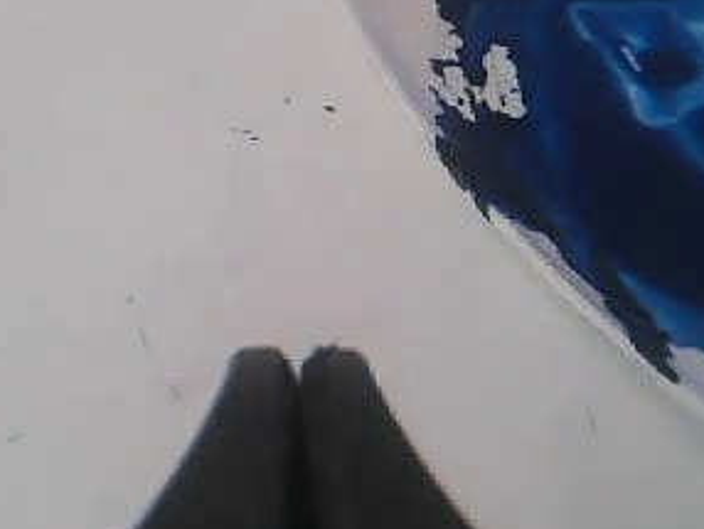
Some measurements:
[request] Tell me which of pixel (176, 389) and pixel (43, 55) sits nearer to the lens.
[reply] Pixel (176, 389)
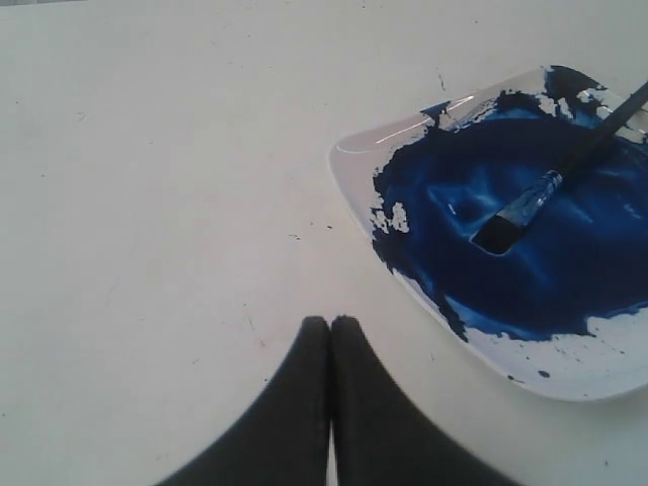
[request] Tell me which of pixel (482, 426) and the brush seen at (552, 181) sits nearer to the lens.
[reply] Pixel (482, 426)
